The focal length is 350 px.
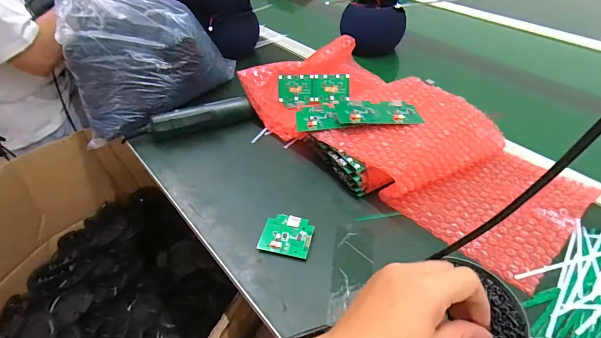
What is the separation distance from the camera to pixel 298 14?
1.25m

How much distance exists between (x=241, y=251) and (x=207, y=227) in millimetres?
58

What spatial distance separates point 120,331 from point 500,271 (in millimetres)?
826

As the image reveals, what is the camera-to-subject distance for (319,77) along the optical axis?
582 mm

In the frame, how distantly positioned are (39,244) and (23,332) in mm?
218

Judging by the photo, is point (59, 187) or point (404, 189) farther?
point (59, 187)

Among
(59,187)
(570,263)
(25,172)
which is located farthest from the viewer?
(59,187)

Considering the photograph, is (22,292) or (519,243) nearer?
(519,243)

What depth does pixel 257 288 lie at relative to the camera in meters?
0.38

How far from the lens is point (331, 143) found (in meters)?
0.47

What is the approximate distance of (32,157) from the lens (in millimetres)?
805

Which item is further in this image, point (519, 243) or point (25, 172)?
point (25, 172)

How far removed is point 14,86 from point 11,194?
0.27 metres

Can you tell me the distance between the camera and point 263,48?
0.83 metres

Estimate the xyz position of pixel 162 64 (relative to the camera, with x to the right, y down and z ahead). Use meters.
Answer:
(-0.227, -0.172, 0.565)

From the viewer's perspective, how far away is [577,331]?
33.7 cm

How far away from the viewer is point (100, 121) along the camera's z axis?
595 millimetres

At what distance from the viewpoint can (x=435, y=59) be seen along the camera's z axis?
0.78m

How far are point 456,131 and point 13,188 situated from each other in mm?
914

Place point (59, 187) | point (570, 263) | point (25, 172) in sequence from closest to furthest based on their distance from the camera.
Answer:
point (570, 263)
point (25, 172)
point (59, 187)

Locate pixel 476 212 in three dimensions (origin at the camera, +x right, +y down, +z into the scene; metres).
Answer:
(0.216, 0.053, 0.436)

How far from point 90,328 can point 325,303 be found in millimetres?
709

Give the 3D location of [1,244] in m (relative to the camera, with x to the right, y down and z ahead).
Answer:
(-0.691, 0.174, 0.784)
